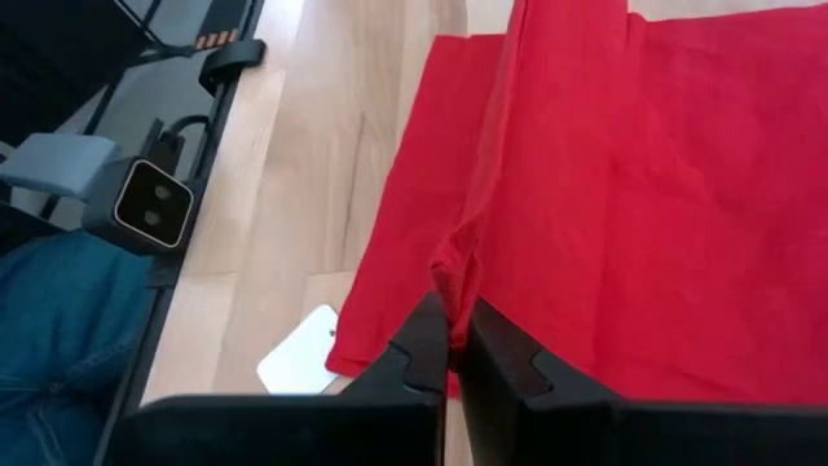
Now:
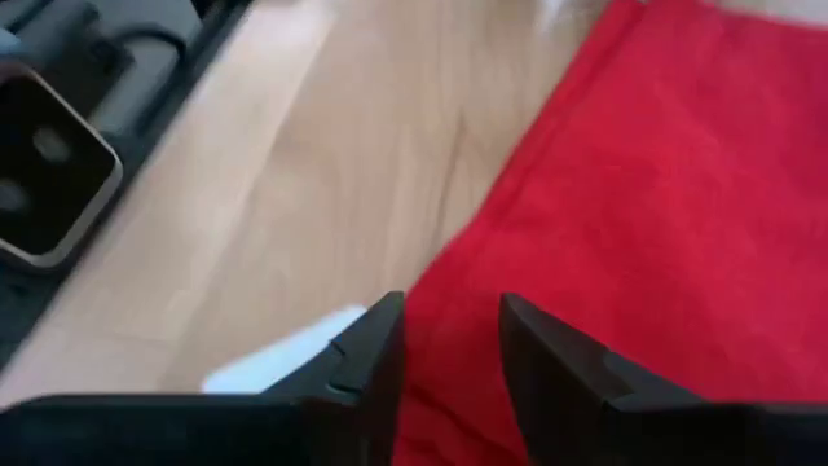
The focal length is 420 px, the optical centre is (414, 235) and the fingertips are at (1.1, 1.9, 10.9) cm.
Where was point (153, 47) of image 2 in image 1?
[192, 128]
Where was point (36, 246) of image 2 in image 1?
[169, 240]
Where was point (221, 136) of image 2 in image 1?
[238, 165]
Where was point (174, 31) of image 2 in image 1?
[200, 115]
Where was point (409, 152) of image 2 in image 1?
[335, 146]
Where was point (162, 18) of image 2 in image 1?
[191, 108]
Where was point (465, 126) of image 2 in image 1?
[364, 120]
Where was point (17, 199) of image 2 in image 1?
[156, 219]
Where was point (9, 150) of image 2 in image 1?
[145, 198]
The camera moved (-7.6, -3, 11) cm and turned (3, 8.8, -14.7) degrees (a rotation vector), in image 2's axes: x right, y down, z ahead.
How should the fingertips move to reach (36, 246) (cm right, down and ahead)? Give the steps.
Same point in image 1: (169, 240)
Lens distortion: small
With the camera's turn undone = (169, 240) rotated by (-3, -8.8, 14.7) degrees = (79, 186)
Parallax in y = 186 - 246 = -60 px
Pixels from centre = 186 - 235 = -49 px
Depth = (focal length * move down - pixels from centre * move ahead) / parallax = (420 * (-3) - (-49) * 11) / (-60) = (-1260 - (-539)) / (-60) = -721 / (-60) = 12.0 cm
Right of the camera = (x - centre x) * depth / focal length = (36 - 414) * 12.0 / 420 = -10.8 cm
Down from the camera = (y - centre y) * depth / focal length = (246 - 235) * 12.0 / 420 = 0.3 cm
From the fingertips = (right, down, depth) - fingertips = (-10.8, 0.3, 12.0) - (1.1, 1.9, 10.9) = (-11.9, -1.6, 1.1) cm
Would the fingertips close on that exact spot? no
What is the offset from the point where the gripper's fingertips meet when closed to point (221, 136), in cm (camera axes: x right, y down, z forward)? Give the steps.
Same point in image 1: (238, 165)
Lens distortion: small
With the camera's turn undone = (238, 165) rotated by (-3, -8.8, 14.7) degrees = (183, 129)
Parallax in x = 183 - 221 = -38 px
Pixels from centre = 183 - 414 = -231 px
Depth = (focal length * move right - pixels from centre * move ahead) / parallax = (420 * (-7.6) - (-231) * 11) / (-38) = (-3192 - (-2541)) / (-38) = -651 / (-38) = 17.1 cm
Right of the camera = (x - centre x) * depth / focal length = (221 - 414) * 17.1 / 420 = -7.9 cm
Down from the camera = (y - centre y) * depth / focal length = (136 - 235) * 17.1 / 420 = -4.0 cm
From the fingertips = (right, down, depth) - fingertips = (-7.9, -4.0, 17.1) - (1.1, 1.9, 10.9) = (-9.0, -5.9, 6.2) cm
Would the fingertips close on that exact spot? no
